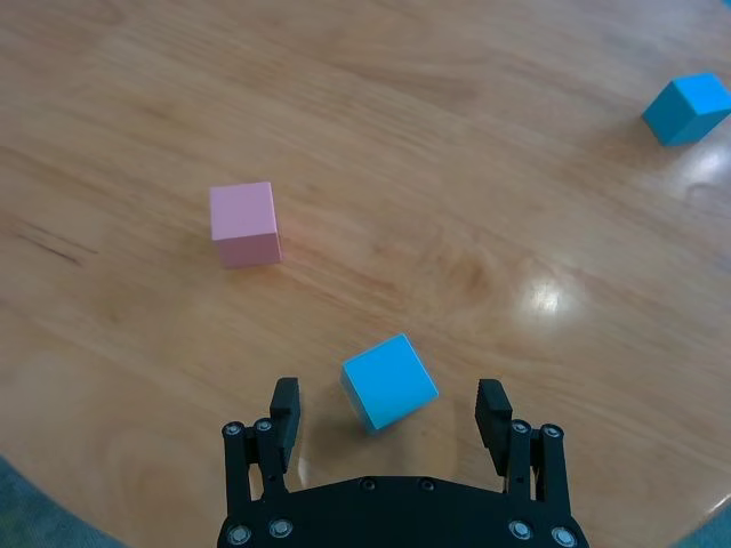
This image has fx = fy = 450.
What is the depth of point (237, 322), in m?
0.22
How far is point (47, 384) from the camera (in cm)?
20.1
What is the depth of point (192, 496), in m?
0.19
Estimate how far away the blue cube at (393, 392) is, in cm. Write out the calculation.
Actual size ≈ 3.0 cm
Edge pixels: (370, 350), (406, 416)
Apparent size = sqrt((406 - 370)^2 + (416 - 350)^2) = 75 px
Depth = focal length * actual size / apparent size = 450 * 3.0 / 75 = 18.0 cm
